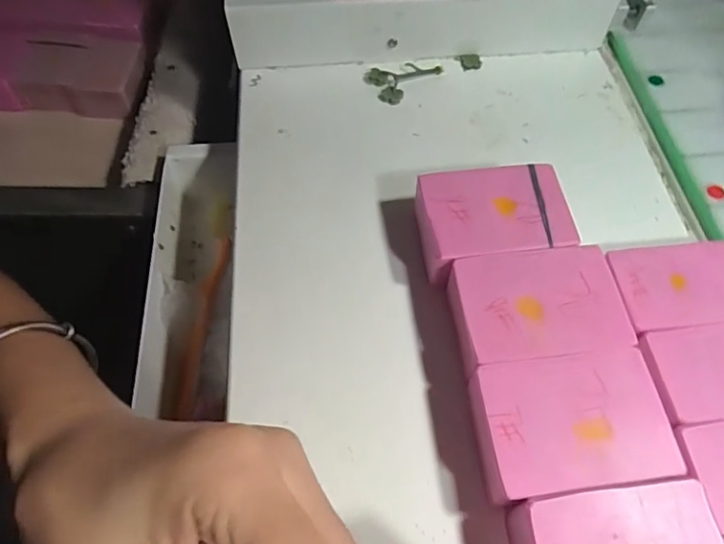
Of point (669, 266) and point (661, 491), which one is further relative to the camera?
point (669, 266)

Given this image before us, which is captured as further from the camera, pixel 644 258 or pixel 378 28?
pixel 378 28

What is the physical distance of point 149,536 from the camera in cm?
13.0

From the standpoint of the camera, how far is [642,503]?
0.619ft

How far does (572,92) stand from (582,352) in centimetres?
20.4

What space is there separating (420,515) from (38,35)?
531 millimetres

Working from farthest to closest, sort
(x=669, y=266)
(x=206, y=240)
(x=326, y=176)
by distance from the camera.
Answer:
1. (x=206, y=240)
2. (x=326, y=176)
3. (x=669, y=266)

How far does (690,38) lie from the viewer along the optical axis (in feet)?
1.195

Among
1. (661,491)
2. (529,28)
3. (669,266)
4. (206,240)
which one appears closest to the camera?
(661,491)

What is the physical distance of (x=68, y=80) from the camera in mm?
478

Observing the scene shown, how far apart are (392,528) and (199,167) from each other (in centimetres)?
28.3

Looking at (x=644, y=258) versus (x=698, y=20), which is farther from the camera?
(x=698, y=20)

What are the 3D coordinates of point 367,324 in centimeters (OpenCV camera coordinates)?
(0.3, 2.6, 26.9)

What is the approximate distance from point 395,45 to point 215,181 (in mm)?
163

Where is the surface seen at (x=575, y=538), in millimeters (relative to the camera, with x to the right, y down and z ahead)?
(75, 94, 183)

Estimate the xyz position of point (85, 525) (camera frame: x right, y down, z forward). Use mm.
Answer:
(-68, 62, 133)

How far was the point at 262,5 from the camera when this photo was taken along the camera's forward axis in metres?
0.321

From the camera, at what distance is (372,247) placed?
28.8cm

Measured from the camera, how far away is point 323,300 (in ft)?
0.921

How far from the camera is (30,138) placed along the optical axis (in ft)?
1.595

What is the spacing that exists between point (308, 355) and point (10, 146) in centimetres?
39.4

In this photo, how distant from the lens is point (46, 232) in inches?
15.64

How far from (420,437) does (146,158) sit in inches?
11.66
